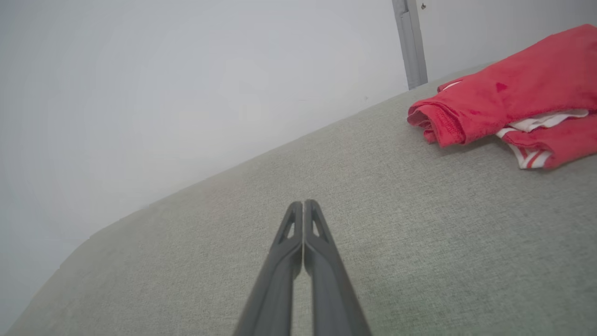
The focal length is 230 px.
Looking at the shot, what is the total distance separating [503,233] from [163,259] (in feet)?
1.24

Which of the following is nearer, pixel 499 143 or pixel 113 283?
pixel 499 143

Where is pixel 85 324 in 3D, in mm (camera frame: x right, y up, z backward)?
(-286, -208, -290)

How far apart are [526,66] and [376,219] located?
0.761 ft

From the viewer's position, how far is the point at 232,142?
2.123 ft

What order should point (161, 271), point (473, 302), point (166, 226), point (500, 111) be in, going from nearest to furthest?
1. point (473, 302)
2. point (500, 111)
3. point (161, 271)
4. point (166, 226)

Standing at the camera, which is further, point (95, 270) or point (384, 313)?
point (95, 270)

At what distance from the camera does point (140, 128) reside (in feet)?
2.01

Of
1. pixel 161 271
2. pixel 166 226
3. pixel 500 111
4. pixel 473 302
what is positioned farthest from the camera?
pixel 166 226

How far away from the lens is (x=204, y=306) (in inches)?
8.93

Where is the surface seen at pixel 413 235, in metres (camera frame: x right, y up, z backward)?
(0.093, -0.054, -0.186)

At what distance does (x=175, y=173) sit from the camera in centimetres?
69.0

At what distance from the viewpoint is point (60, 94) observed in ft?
1.81

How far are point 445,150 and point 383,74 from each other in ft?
1.31

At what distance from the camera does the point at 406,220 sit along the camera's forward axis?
198 millimetres

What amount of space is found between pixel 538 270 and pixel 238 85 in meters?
0.59

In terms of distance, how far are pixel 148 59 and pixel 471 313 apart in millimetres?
696

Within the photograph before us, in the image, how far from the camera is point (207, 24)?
0.50 meters

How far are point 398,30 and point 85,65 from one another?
746 mm

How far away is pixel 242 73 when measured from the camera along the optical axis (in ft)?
1.83

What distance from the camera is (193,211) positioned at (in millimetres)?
387

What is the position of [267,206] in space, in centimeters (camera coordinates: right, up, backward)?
(-4.0, -4.9, -30.0)

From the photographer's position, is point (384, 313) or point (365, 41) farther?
point (365, 41)
